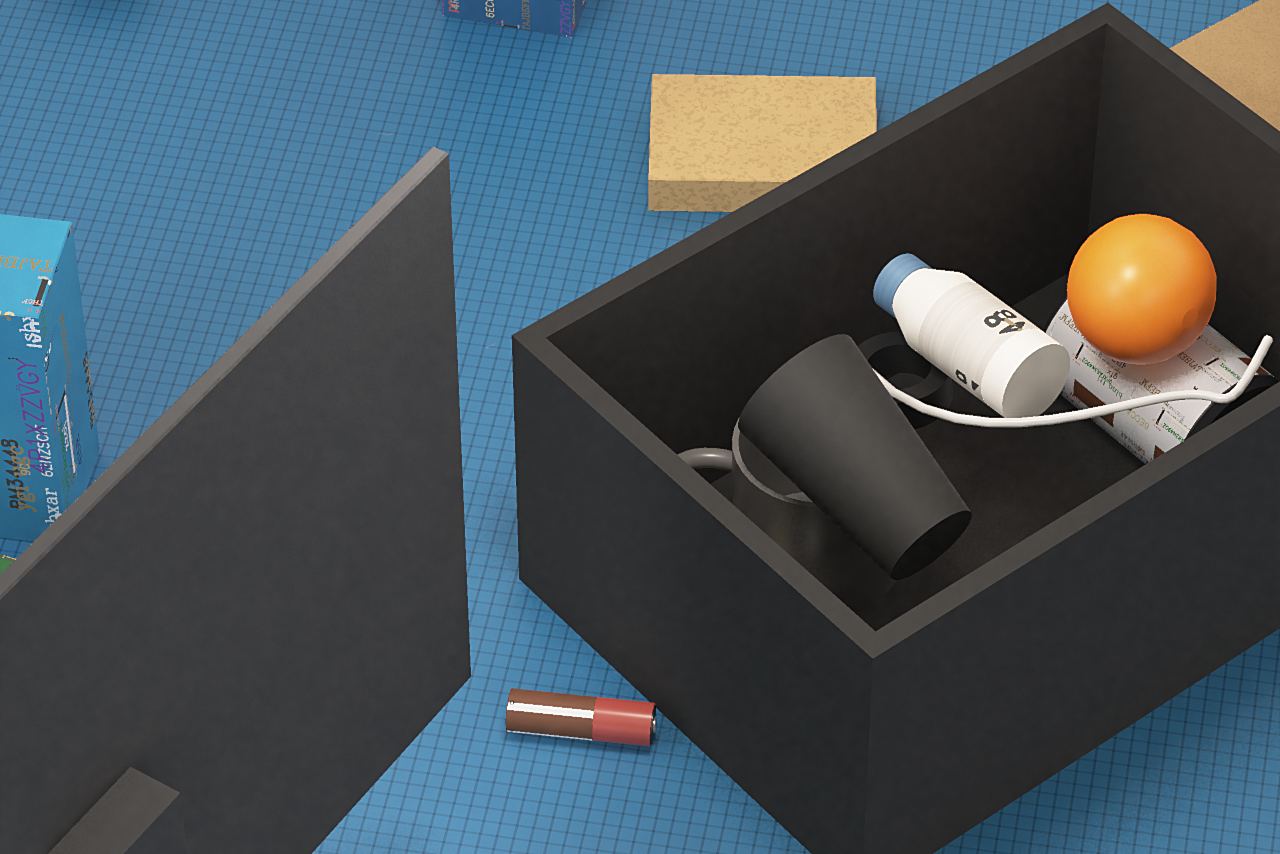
At its longest, the bottle @ [973, 337] measures roughly 0.1m.
Relative to the camera, the bottle @ [973, 337] sits at a depth of 2.3m.
The distance from the camera to the battery @ [581, 717] is 2.3m.
